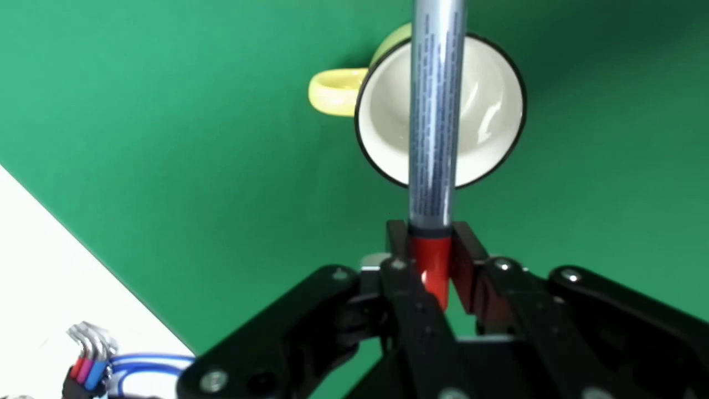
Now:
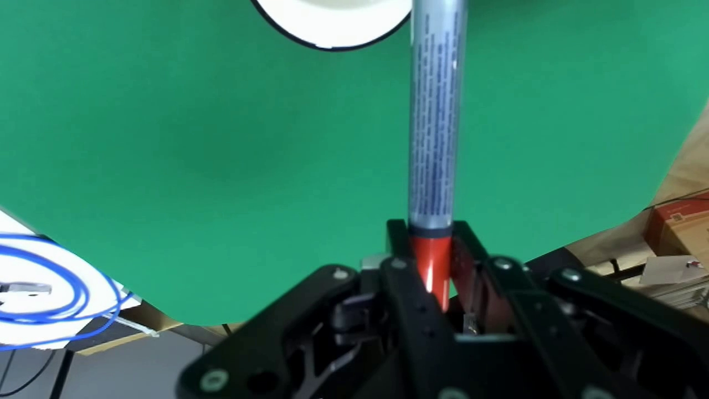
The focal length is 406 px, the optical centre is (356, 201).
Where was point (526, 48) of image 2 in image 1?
[650, 161]
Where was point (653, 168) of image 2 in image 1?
out of view
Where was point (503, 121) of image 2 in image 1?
[640, 235]
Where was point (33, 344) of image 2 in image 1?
out of view
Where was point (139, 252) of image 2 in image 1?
hidden
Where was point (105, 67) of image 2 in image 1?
[263, 213]
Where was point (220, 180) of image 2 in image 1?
hidden
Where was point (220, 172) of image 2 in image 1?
hidden
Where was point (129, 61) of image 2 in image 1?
[280, 208]
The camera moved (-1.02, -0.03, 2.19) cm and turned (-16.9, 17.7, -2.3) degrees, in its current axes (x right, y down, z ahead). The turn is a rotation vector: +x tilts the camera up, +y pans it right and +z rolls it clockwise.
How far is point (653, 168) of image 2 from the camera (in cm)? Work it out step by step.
Match in image 1: out of view, so can't triangulate
Depth: about 49.1 cm
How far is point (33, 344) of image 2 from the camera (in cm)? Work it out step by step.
Match in image 1: out of view, so can't triangulate
Depth: about 65.7 cm
